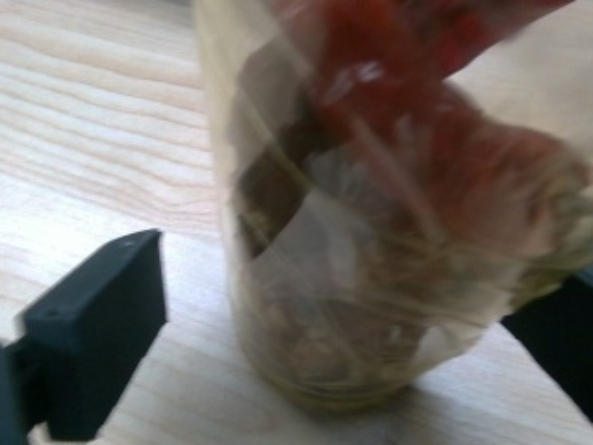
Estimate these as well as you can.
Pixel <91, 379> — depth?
Approx. 6.5 cm.
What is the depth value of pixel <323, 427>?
Approx. 11.2 cm.
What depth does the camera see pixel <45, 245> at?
Approx. 13.3 cm.
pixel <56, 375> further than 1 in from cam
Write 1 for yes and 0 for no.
1
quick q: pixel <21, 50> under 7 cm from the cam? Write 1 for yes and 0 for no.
0
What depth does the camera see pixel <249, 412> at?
Approx. 11.2 cm.
